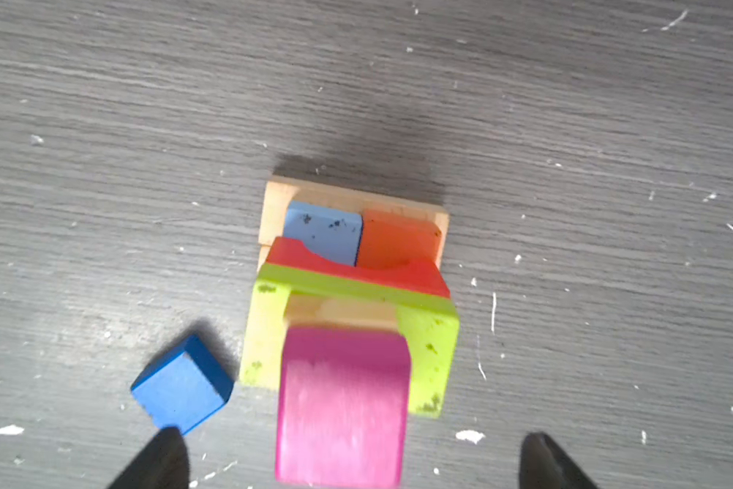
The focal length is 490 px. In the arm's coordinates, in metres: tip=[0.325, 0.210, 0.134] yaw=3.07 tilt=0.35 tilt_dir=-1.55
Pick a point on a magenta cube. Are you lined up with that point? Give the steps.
Magenta cube: pixel (343, 395)
Where the gripper would land: (358, 400)
Offset right in the image ≈ -0.003 m
Offset up in the image ≈ 0.001 m
Image right, in the arm's axes = (cos(yaw), sin(yaw)) = (cos(3.07), sin(3.07)) = (-0.997, 0.072)
Image up, in the arm's axes = (-sin(yaw), cos(yaw)) = (-0.072, -0.997)
Move = offset right × image right + offset up × image up = -0.003 × (-0.997, 0.072) + 0.001 × (-0.072, -0.997) = (0.003, -0.001) m
New position = tip + move = (0.325, 0.210) + (0.003, -0.001) = (0.328, 0.209) m
Length of the move = √(0.003² + (-0.001)²) = 0.003 m
Lined up (within 0.02 m)? 0.003 < 0.02, so yes
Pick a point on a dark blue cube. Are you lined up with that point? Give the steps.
Dark blue cube: pixel (182, 389)
Where the gripper would land: (358, 400)
Offset right in the image ≈ -0.075 m
Offset up in the image ≈ -0.046 m (measured parallel to the ground, though from here the point appears above the landing spot)
Image right, in the arm's axes = (cos(yaw), sin(yaw)) = (cos(3.07), sin(3.07)) = (-0.997, 0.072)
Image up, in the arm's axes = (-sin(yaw), cos(yaw)) = (-0.072, -0.997)
Move = offset right × image right + offset up × image up = -0.075 × (-0.997, 0.072) + (-0.046) × (-0.072, -0.997) = (0.078, 0.040) m
New position = tip + move = (0.325, 0.210) + (0.078, 0.040) = (0.403, 0.250) m
Length of the move = √(0.078² + 0.040²) = 0.088 m
Lined up (within 0.02 m)? 0.088 ≥ 0.02, so no
